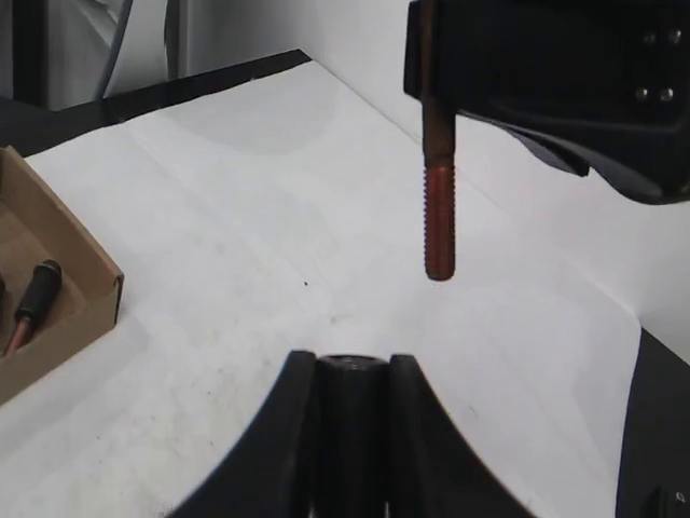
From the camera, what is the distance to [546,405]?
41.1 cm

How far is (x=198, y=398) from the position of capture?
32.0 centimetres

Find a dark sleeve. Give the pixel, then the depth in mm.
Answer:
(350,431), 97 mm

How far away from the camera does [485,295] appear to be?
492 millimetres

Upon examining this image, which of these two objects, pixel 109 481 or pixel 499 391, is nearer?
pixel 109 481

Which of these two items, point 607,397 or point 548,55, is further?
point 607,397

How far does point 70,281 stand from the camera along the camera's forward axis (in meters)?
0.35

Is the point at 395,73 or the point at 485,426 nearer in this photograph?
the point at 485,426

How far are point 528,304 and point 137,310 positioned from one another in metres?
0.34

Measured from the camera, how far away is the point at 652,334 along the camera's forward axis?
55.0 centimetres

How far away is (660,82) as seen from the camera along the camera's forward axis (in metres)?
0.12

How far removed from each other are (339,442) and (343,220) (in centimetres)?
41.4

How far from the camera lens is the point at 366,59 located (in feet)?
2.12

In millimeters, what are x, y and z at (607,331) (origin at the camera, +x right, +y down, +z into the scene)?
(250, 91, 513)

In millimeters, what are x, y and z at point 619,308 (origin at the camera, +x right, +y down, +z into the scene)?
(280, 74, 549)

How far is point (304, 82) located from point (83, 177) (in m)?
0.35

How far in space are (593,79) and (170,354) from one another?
11.62 inches

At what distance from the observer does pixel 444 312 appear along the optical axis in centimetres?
45.3
